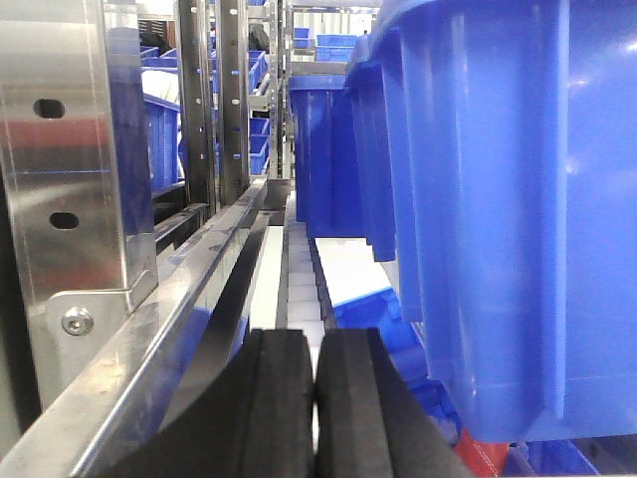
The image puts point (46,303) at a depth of 24.5 centimetres.
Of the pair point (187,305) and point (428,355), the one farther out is point (187,305).
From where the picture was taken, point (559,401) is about 18.3 centimetres away.
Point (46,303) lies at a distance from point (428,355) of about 18.4 centimetres.
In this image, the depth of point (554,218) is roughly 16.9 centimetres.
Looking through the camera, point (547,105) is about 16.3 centimetres away.
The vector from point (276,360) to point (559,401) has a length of 14.1 centimetres.
